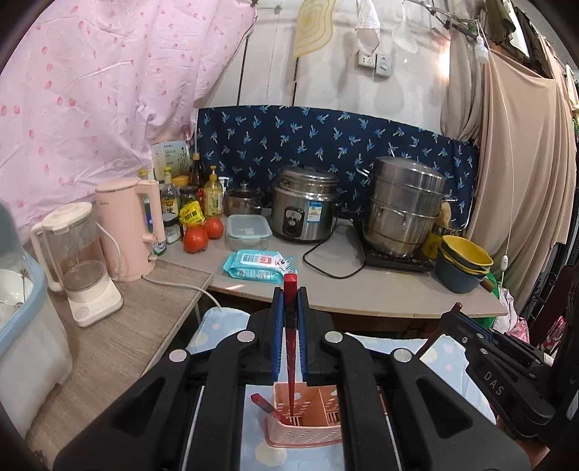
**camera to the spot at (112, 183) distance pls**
The spot at (112, 183) sits about 0.394 m away.

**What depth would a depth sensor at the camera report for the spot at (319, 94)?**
Roughly 0.931 m.

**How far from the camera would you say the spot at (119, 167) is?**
It's about 0.557 m away.

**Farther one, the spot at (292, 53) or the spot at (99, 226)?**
The spot at (292, 53), it's more distant.

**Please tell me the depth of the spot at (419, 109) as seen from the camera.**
0.888 m from the camera.

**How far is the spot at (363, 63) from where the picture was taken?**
The depth is 0.802 m.

